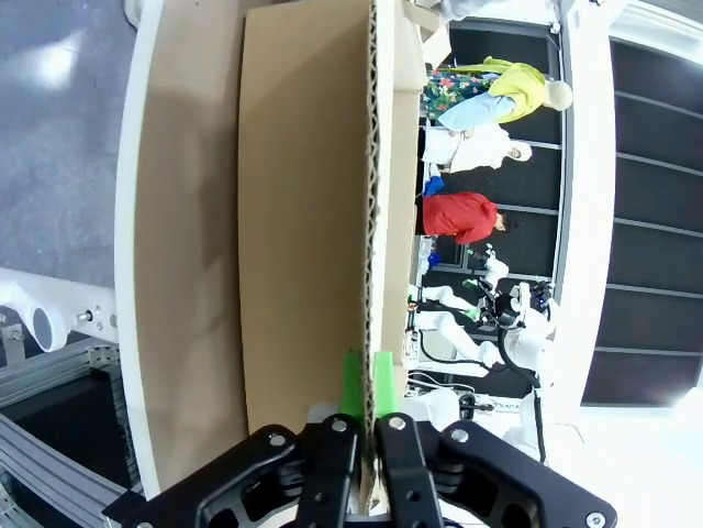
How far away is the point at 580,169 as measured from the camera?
4.180m

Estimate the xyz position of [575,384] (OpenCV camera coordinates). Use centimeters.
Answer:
(301.7, 154.0, 463.9)

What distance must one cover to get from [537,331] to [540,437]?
377 mm

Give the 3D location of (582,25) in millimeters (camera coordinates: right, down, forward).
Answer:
(2916, -3076, 3734)

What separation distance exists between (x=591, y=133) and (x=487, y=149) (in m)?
2.327

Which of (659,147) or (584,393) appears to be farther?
(584,393)

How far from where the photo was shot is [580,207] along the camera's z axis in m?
4.260

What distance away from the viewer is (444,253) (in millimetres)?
4805

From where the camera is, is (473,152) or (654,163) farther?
(654,163)

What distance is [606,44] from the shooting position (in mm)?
3708

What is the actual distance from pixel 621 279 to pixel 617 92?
7.883 feet

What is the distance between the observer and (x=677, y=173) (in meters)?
3.842

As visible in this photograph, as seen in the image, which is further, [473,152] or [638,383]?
[638,383]

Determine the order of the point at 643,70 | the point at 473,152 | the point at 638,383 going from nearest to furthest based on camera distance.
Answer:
the point at 473,152
the point at 643,70
the point at 638,383

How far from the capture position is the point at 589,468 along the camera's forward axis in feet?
12.164

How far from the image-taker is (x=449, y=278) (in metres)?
4.817

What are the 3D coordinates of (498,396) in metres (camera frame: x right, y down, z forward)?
(2.048, 1.762, 5.117)

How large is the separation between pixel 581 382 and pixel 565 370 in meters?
0.334

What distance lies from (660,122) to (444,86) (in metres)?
4.115

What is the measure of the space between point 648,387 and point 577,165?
329.5cm

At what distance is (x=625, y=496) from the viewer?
10.354 feet

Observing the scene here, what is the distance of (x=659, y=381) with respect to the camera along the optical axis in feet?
14.124

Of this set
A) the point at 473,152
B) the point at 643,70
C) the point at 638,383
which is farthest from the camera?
the point at 638,383
